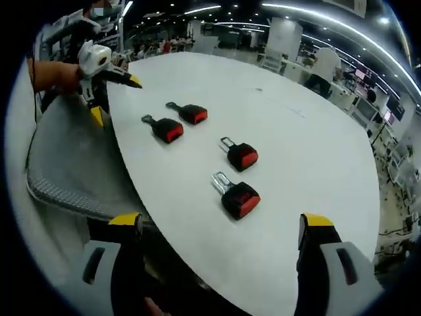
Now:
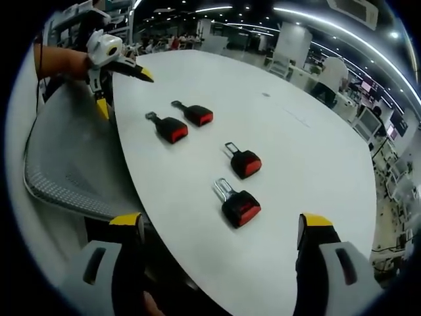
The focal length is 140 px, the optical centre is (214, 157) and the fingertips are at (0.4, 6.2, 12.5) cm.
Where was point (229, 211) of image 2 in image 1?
[228, 203]
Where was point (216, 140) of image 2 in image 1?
[211, 136]
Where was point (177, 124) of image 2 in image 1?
[172, 124]
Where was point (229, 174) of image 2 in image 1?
[226, 168]
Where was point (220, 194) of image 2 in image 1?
[218, 188]
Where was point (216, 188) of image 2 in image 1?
[214, 182]
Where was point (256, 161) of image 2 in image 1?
[252, 153]
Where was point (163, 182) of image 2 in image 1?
[161, 179]
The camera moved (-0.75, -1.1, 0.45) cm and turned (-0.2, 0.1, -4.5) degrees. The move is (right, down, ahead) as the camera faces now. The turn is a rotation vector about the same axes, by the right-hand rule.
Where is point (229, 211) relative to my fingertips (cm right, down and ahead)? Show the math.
In image 1: (228, 203)
Lens distortion: small
Corrected for the turn = (228, 203) rotated by (0.2, -0.1, 4.5) degrees = (224, 203)
Parallax in y = 203 - 211 = -8 px, too small to triangulate
Estimated depth ≈ 20.2 cm
Right of the camera ≈ 2.3 cm
Down from the camera ≈ 8.2 cm
From the fingertips = (right, down, depth) - fingertips = (2.3, 8.2, 20.2) - (0.4, 6.2, 12.5) = (1.9, 2.0, 7.7) cm
Between the fingers? no
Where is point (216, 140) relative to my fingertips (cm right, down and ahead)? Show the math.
In image 1: (211, 136)
Lens distortion: small
Corrected for the turn = (211, 136) rotated by (0.2, -0.1, 4.5) degrees = (212, 135)
Parallax in y = 135 - 140 = -5 px, too small to triangulate
Estimated depth ≈ 33.8 cm
Right of the camera = (x - centre x) * depth / focal length = (216 - 214) * 33.8 / 140 = 0.5 cm
Down from the camera = (y - centre y) * depth / focal length = (140 - 157) * 33.8 / 140 = -4.1 cm
From the fingertips = (right, down, depth) - fingertips = (0.5, -4.1, 33.8) - (0.4, 6.2, 12.5) = (0.1, -10.3, 21.3) cm
Between the fingers? no
